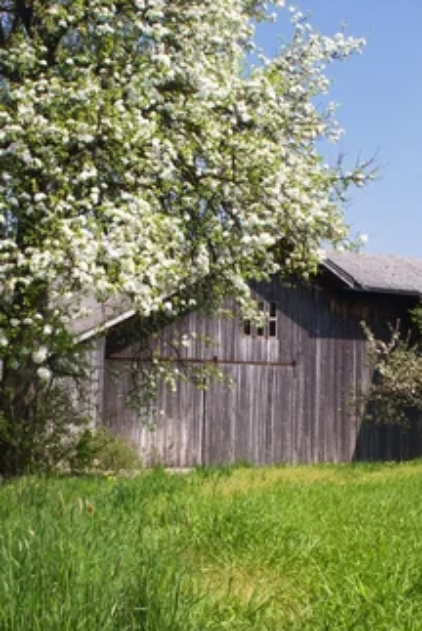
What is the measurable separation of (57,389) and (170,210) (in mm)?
4301

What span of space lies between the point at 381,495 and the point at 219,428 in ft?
48.5

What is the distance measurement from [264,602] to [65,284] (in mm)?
9773

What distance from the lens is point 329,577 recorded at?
23.5 feet

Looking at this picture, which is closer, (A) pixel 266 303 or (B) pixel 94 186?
(B) pixel 94 186

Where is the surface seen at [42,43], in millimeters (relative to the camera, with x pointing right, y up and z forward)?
(-2638, 4227, 17267)

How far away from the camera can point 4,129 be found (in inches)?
597

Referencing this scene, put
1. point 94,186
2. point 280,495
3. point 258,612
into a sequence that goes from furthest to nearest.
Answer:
point 94,186 > point 280,495 > point 258,612

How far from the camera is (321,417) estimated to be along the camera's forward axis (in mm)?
30315

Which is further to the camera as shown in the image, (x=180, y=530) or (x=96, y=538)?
(x=180, y=530)

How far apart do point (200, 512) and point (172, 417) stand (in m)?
17.6

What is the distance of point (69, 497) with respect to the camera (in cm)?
920

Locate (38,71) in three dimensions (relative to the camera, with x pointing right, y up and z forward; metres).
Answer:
(-2.61, 3.68, 16.70)

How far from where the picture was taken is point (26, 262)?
14532 millimetres

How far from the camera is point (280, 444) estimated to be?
29.3 meters

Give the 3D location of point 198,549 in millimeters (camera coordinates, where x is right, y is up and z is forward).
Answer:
(-95, -1792, 8327)

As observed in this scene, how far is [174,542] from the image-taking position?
824 cm

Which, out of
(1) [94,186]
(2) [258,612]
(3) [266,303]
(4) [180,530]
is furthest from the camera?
(3) [266,303]

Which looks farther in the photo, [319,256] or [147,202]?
[319,256]

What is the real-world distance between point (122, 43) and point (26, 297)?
14.2 feet

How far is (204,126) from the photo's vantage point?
1686 cm

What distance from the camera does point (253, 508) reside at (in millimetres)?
9862

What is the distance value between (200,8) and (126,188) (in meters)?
3.18
